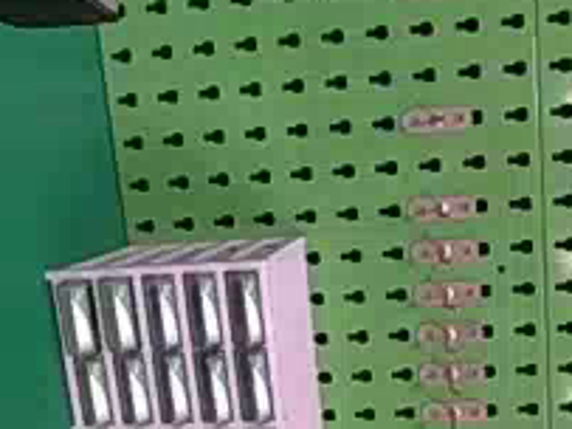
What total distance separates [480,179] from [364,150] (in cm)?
13.6

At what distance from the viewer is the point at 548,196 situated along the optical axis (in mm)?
647

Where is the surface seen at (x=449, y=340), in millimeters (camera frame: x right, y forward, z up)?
(194, 699, -149)

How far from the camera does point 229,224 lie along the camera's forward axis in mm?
768

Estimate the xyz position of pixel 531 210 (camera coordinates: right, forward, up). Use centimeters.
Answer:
(27.7, 65.5, 0.6)

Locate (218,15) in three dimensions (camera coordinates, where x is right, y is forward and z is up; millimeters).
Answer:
(-71, 724, 223)

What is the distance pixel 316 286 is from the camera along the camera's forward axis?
28.92 inches

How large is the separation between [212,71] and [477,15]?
30.6 cm

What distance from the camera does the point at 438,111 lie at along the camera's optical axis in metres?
0.67

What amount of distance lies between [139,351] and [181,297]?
0.07 metres

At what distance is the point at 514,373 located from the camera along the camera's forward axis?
68.2 centimetres

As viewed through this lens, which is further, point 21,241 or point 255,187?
point 255,187

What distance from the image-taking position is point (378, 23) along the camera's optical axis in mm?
675

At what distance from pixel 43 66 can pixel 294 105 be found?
25.3cm

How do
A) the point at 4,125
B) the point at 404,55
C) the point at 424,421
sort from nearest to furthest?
the point at 4,125
the point at 404,55
the point at 424,421

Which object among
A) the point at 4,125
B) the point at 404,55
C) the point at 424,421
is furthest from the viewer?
the point at 424,421

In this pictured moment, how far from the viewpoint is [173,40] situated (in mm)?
742

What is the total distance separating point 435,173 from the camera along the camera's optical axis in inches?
26.68

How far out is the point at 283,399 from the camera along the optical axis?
607 millimetres

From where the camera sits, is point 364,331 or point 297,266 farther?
point 364,331

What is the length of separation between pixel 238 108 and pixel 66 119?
17.8cm

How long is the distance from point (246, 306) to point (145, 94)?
0.30 metres

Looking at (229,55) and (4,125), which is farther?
(229,55)
